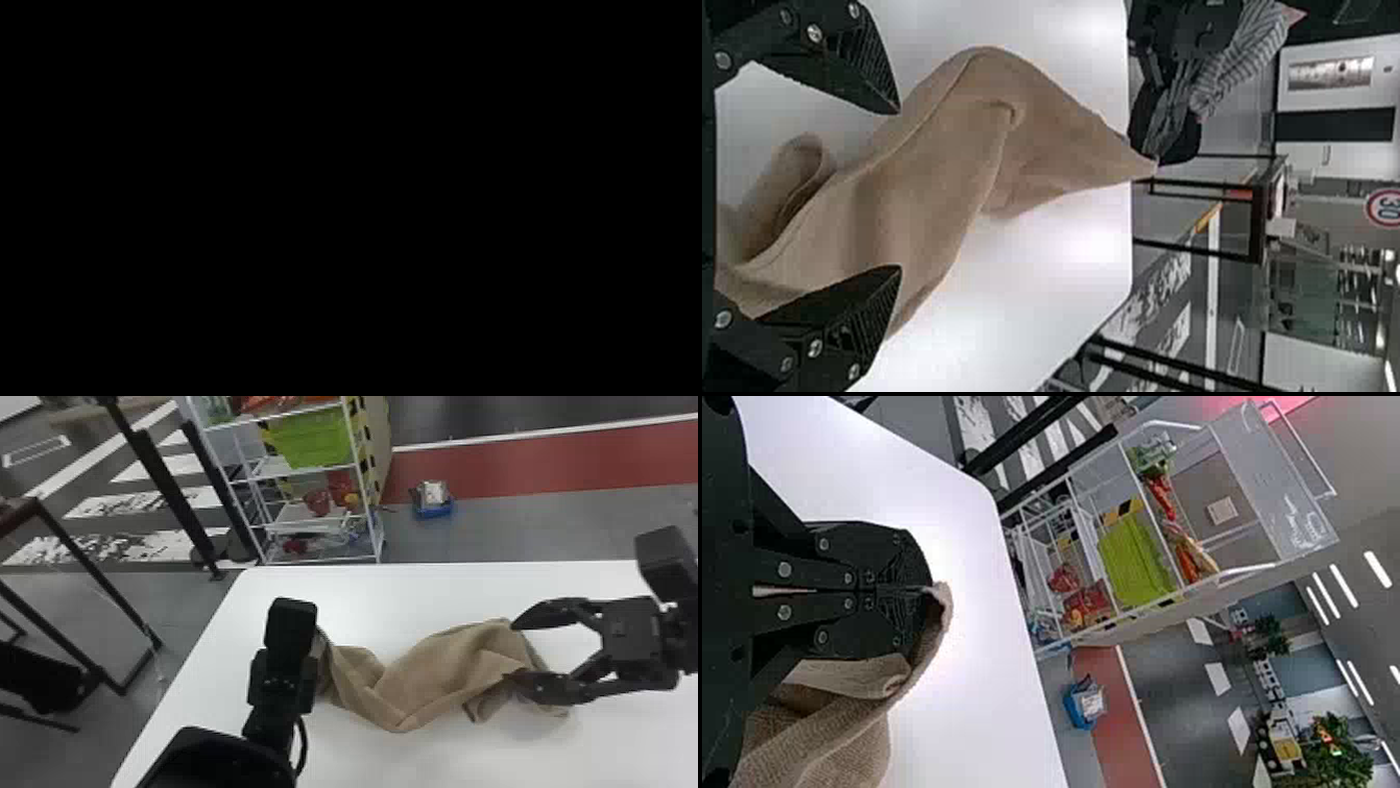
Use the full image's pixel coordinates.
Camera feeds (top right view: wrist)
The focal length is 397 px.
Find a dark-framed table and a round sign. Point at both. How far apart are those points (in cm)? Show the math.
Dark-framed table: at (1259, 222), depth ≈ 162.5 cm
Round sign: at (1391, 210), depth ≈ 441.1 cm
Gap in the image plane ≈ 300.9 cm
Depth gap = 441.1 - 162.5 = 278.6 cm
Straight-line distance = √(gap in the image plane² + depth gap²) = √(300.9² + 278.6²) = 410.1 cm
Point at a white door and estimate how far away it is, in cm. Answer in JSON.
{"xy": [1326, 172], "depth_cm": 803.1}
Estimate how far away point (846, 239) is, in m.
0.32
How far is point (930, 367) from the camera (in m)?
0.41
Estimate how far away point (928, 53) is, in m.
0.40
